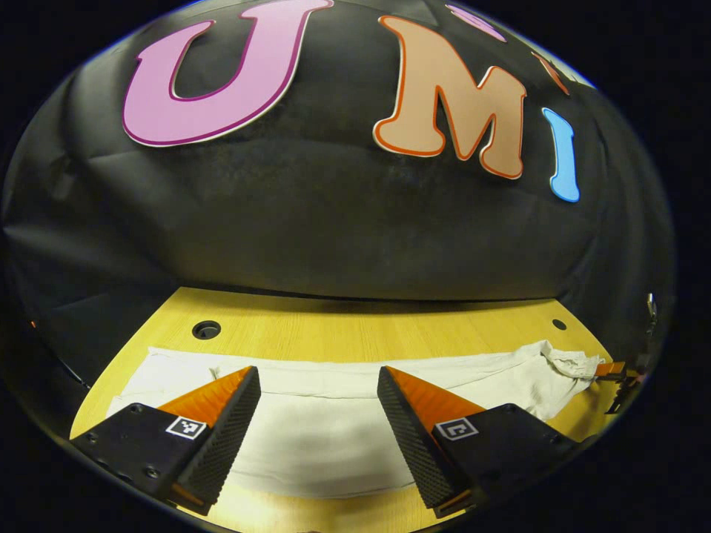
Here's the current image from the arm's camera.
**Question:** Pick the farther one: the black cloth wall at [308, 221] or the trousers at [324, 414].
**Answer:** the black cloth wall

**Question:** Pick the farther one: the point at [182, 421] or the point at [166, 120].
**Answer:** the point at [166, 120]

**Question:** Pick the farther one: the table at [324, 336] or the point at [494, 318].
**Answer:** the point at [494, 318]

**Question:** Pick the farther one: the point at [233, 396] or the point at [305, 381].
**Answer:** the point at [305, 381]

